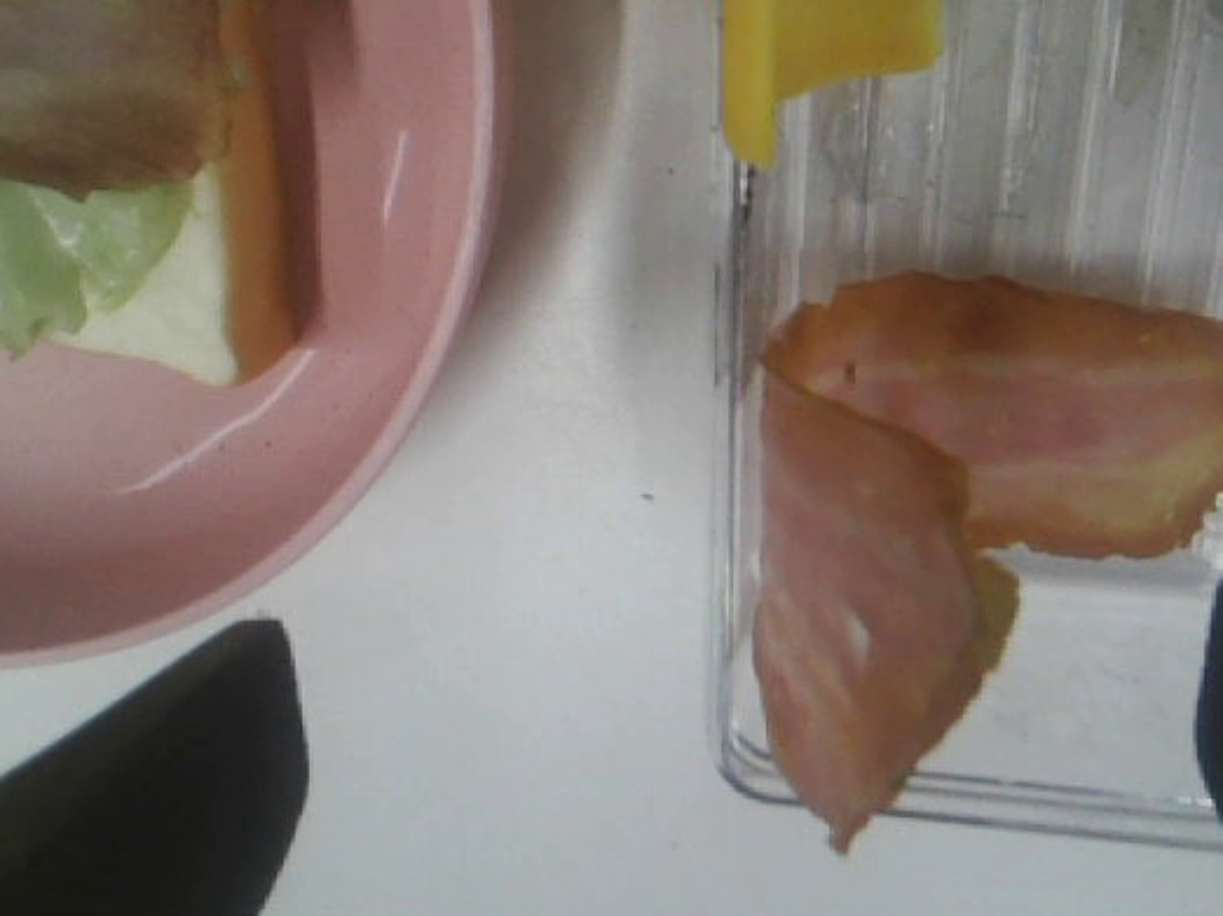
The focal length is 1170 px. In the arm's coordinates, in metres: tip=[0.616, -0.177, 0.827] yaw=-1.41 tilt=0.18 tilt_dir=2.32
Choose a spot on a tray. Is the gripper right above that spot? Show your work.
Tray: pixel (1200, 99)
Where the gripper would land: (752, 558)
Error right in the image ≈ 0.058 m
Error up in the image ≈ 0.042 m
Image right, in the arm's axes = (cos(yaw), sin(yaw)) = (cos(-1.41), sin(-1.41)) = (0.160, -0.987)
Image up, in the arm's axes = (-sin(yaw), cos(yaw)) = (0.987, 0.160)
Move = error right · image right + error up · image up = 0.058 · (0.160, -0.987) + 0.042 · (0.987, 0.160) = (0.051, -0.051) m
New position = tip + move = (0.616, -0.177) + (0.051, -0.051) = (0.667, -0.228) m
Distance to move = √(0.051² + (-0.051)²) = 0.072 m
Lined up (within 0.02 m)? 0.072 ≥ 0.02, so no
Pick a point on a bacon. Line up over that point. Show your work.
Bacon: pixel (882, 621)
Where the gripper would land: (752, 558)
Error right in the image ≈ 0.016 m
Error up in the image ≈ 0.004 m
Image right, in the arm's axes = (cos(yaw), sin(yaw)) = (cos(-1.41), sin(-1.41)) = (0.160, -0.987)
Image up, in the arm's axes = (-sin(yaw), cos(yaw)) = (0.987, 0.160)
Move = error right · image right + error up · image up = 0.016 · (0.160, -0.987) + 0.004 · (0.987, 0.160) = (0.007, -0.015) m
New position = tip + move = (0.616, -0.177) + (0.007, -0.015) = (0.623, -0.192) m
Distance to move = √(0.007² + (-0.015)²) = 0.017 m
Lined up to begin with (within 0.02 m)? 0.017 < 0.02, so yes
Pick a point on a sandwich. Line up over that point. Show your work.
Sandwich: pixel (132, 223)
Where the gripper would land: (752, 558)
Error right in the image ≈ -0.090 m
Error up in the image ≈ 0.027 m
Image right, in the arm's axes = (cos(yaw), sin(yaw)) = (cos(-1.41), sin(-1.41)) = (0.160, -0.987)
Image up, in the arm's axes = (-sin(yaw), cos(yaw)) = (0.987, 0.160)
Move = error right · image right + error up · image up = -0.090 · (0.160, -0.987) + 0.027 · (0.987, 0.160) = (0.012, 0.093) m
New position = tip + move = (0.616, -0.177) + (0.012, 0.093) = (0.628, -0.084) m
Distance to move = √(0.012² + 0.093²) = 0.094 m
Lined up to begin with (within 0.02 m)? 0.094 ≥ 0.02, so no
